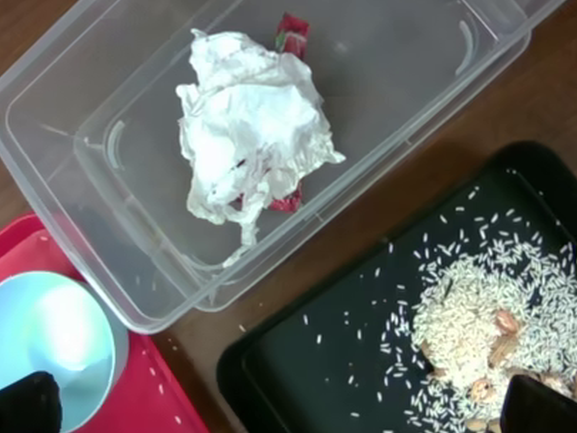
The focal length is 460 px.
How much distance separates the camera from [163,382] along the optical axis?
359mm

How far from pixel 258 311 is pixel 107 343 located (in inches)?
4.94

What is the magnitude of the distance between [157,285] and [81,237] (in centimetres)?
6.2

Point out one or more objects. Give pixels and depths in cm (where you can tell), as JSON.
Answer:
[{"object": "black tray", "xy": [299, 385], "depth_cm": 34.6}, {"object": "crumpled white tissue", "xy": [250, 128], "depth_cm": 31.4}, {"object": "red wrapper", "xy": [292, 32], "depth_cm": 32.4}, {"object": "clear tub", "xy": [43, 107]}]

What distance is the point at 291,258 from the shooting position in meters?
0.35

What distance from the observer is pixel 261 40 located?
36.3 cm

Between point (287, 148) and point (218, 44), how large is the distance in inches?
3.27

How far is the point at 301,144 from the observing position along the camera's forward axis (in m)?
0.33

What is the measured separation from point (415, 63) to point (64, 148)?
26.9 centimetres

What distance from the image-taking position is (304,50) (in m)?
0.36

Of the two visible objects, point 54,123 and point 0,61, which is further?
point 0,61

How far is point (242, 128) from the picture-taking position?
0.31m

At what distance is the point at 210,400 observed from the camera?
0.36 m

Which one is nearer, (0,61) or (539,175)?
(539,175)

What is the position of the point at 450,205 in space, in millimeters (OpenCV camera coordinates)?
(118, -8, 338)

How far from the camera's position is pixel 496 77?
1.121 ft

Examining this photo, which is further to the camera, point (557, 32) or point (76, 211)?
point (557, 32)

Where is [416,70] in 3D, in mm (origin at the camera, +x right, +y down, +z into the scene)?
(95, -108, 347)
